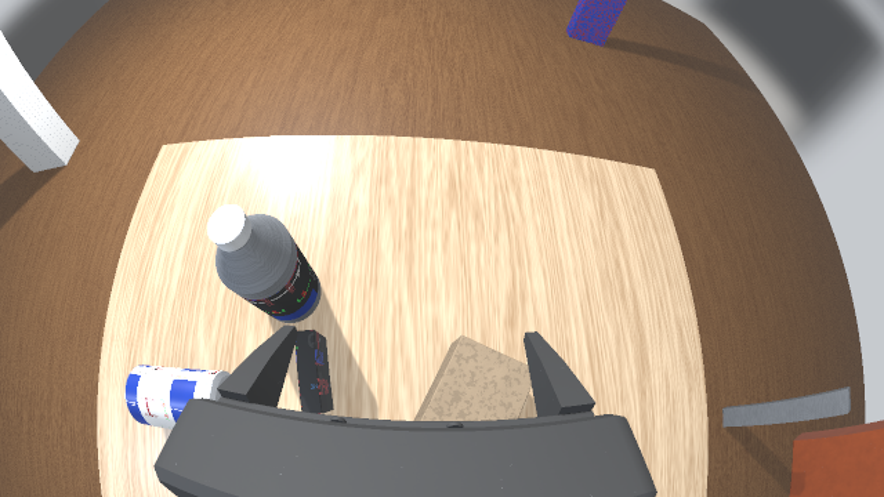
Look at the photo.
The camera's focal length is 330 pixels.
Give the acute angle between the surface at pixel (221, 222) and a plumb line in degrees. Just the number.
90
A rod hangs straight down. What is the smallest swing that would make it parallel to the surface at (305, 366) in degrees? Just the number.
90
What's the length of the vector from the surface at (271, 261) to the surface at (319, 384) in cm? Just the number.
11.6
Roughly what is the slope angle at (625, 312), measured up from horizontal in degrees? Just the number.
0
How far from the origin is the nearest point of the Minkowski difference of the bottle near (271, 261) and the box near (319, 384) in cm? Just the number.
2.2
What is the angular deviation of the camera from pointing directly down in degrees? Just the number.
25
